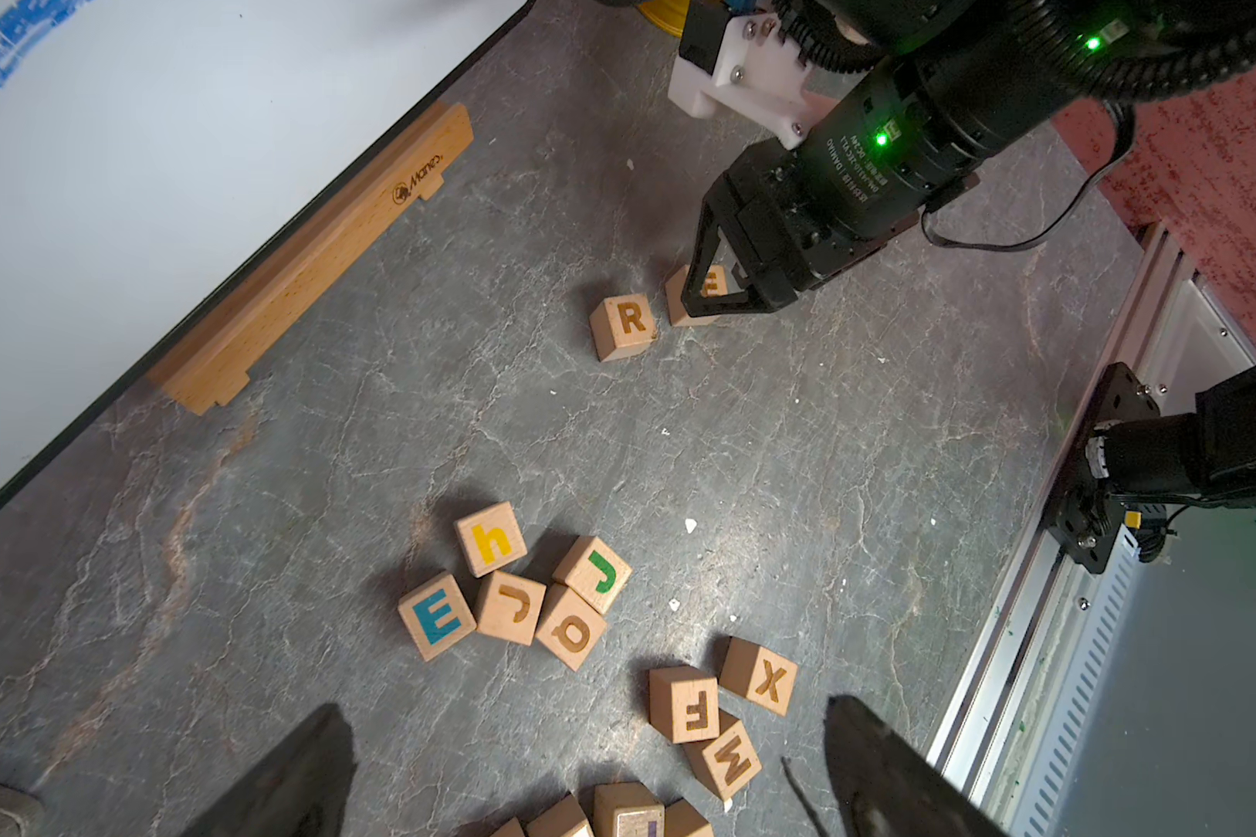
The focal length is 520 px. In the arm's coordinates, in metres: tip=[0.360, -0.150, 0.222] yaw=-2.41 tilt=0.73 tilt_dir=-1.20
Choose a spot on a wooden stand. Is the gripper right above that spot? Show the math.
Wooden stand: at (200, 371)
Spot straight below the gripper: (481, 610)
Gap right in the image ~ -0.122 m
Gap up in the image ~ 0.098 m
Image right, in the arm's axes = (cos(yaw), sin(yaw)) = (cos(-2.41), sin(-2.41)) = (-0.744, -0.668)
Image up, in the arm's axes = (-sin(yaw), cos(yaw)) = (0.668, -0.744)
Move = gap right * image right + gap up * image up = -0.122 * (-0.744, -0.668) + 0.098 * (0.668, -0.744) = (0.156, 0.009) m
Goal = tip + move = (0.360, -0.150) + (0.156, 0.009) = (0.516, -0.141) m
Distance to move = sqrt(0.156**2 + 0.009**2) = 0.156 m
Lined up (within 0.02 m)? 0.156 >= 0.02, so no
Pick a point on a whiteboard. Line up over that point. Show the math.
Whiteboard: at (102, 127)
Spot straight below the gripper: (481, 610)
Gap right in the image ~ -0.138 m
Gap up in the image ~ 0.156 m
Image right, in the arm's axes = (cos(yaw), sin(yaw)) = (cos(-2.41), sin(-2.41)) = (-0.744, -0.668)
Image up, in the arm's axes = (-sin(yaw), cos(yaw)) = (0.668, -0.744)
Move = gap right * image right + gap up * image up = -0.138 * (-0.744, -0.668) + 0.156 * (0.668, -0.744) = (0.207, -0.024) m
Goal = tip + move = (0.360, -0.150) + (0.207, -0.024) = (0.567, -0.174) m
Distance to move = sqrt(0.207**2 + (-0.024)**2) = 0.208 m
Lined up already (within 0.02 m)? 0.208 >= 0.02, so no
